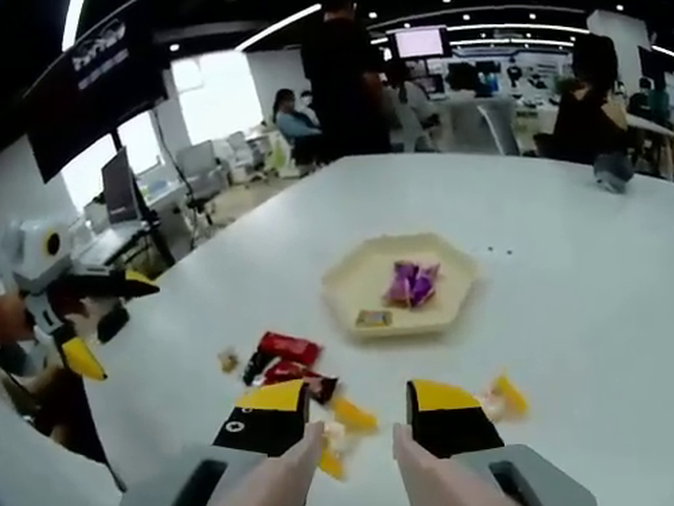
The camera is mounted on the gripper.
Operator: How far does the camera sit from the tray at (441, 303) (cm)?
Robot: 34.3
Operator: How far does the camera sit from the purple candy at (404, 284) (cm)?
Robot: 37.1
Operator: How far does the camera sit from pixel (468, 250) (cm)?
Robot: 42.8
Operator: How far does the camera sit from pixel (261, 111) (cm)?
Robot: 521.1
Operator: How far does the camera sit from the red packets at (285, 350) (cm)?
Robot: 33.1
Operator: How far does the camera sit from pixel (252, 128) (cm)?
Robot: 450.3
